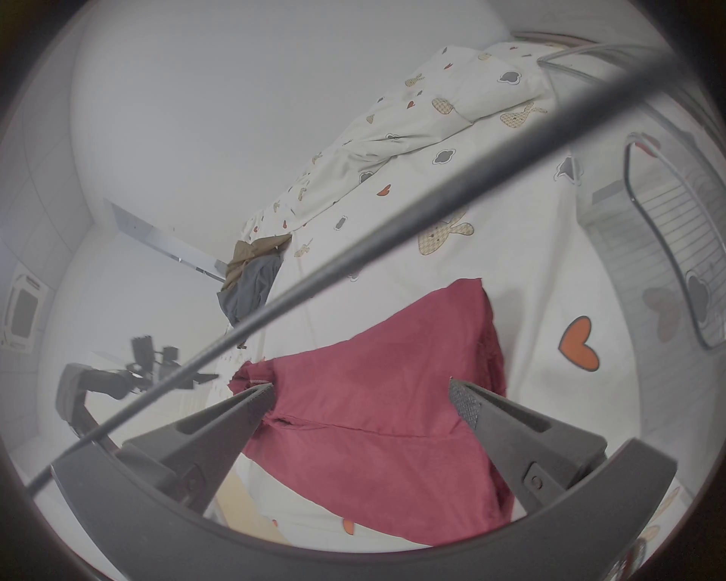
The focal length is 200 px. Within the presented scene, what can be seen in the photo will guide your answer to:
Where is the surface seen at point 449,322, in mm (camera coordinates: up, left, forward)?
(-22, -62, 132)

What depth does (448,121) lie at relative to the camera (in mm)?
278

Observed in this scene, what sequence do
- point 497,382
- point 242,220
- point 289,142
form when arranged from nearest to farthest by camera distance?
point 497,382 < point 289,142 < point 242,220

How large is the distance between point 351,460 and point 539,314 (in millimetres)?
226

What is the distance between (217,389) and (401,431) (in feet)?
3.524

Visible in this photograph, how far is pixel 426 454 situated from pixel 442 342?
0.291ft

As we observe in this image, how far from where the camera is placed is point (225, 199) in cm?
123.7

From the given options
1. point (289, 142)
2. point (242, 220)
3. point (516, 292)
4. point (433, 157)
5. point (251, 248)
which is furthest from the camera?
point (242, 220)

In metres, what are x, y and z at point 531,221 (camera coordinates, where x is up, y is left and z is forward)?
(0.071, -0.173, 0.156)

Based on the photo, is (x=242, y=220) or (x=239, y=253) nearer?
(x=239, y=253)

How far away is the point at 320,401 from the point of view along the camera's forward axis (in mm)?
224

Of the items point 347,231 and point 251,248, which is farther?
point 251,248

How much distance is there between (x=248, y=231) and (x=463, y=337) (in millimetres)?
1522

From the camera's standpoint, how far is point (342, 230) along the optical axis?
0.460 m

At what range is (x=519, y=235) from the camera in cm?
16.3

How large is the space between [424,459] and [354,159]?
23.62 inches

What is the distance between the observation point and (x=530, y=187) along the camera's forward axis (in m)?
0.165

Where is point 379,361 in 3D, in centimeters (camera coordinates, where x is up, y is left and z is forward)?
(-6.5, -1.6, 17.7)

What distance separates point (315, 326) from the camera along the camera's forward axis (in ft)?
1.207

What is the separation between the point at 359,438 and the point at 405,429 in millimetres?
68

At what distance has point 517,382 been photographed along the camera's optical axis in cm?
12.3

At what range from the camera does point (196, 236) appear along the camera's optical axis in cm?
164.5

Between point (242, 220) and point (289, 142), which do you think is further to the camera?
point (242, 220)
